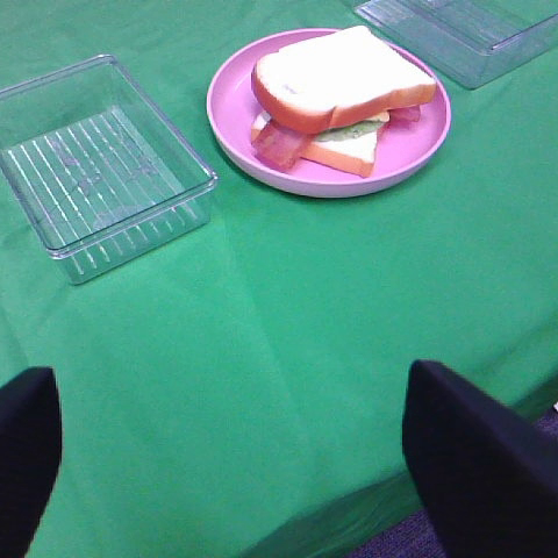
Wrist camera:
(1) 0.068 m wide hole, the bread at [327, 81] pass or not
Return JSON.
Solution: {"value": false}
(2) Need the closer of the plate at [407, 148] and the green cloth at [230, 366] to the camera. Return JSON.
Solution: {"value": "green cloth"}
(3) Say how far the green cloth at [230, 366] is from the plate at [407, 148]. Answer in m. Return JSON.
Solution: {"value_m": 0.250}
